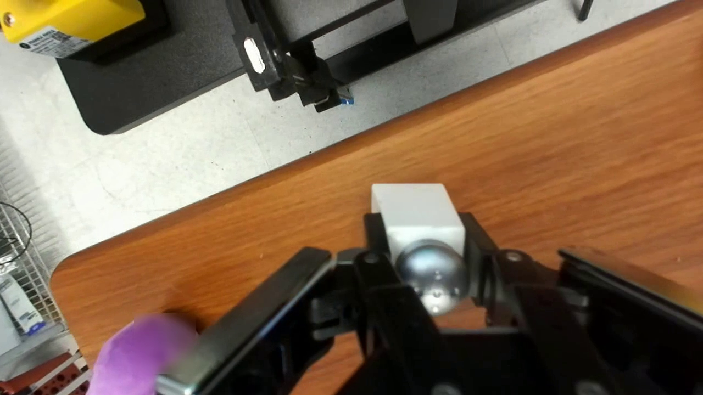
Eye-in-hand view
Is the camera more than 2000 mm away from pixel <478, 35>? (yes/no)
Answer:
no
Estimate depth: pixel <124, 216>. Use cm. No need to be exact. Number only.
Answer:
108
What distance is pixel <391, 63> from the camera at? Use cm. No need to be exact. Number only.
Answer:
87
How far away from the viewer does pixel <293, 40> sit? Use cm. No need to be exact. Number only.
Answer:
25
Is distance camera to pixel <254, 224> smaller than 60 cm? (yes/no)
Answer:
yes
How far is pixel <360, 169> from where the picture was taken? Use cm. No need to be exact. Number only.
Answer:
22
